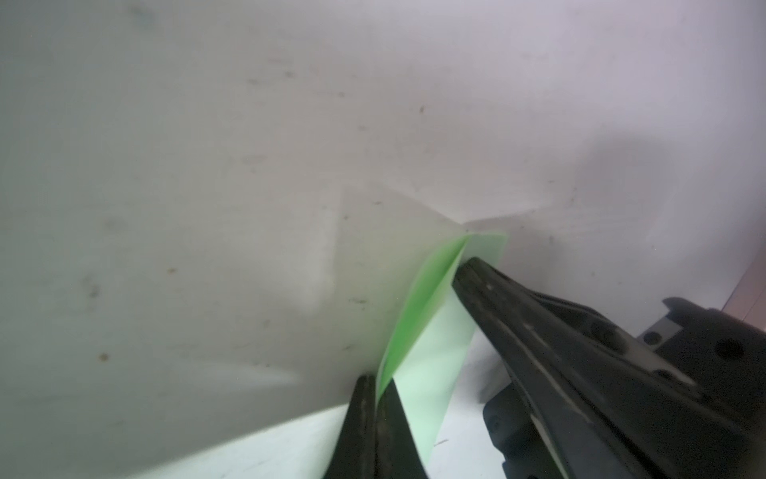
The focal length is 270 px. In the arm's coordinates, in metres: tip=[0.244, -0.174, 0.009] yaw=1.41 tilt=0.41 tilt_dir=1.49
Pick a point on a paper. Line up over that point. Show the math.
Paper: at (431, 373)
Spot straight below the gripper: (374, 377)
Offset right in the picture: about 0.025 m
Offset up in the picture: about -0.008 m
Picture right, in the arm's axes = (cos(yaw), sin(yaw)) = (cos(1.41), sin(1.41)) = (0.160, 0.987)
Picture up, in the arm's axes = (-sin(yaw), cos(yaw)) = (-0.987, 0.160)
Move = offset right * picture right + offset up * picture up = 0.025 * (0.160, 0.987) + (-0.008) * (-0.987, 0.160) = (0.012, 0.023) m
New position = tip + move = (0.244, -0.174) + (0.012, 0.023) = (0.256, -0.151) m
Distance to move = sqrt(0.012^2 + 0.023^2) = 0.026 m
Lined up before moving (within 0.02 m)? 0.026 >= 0.02, so no
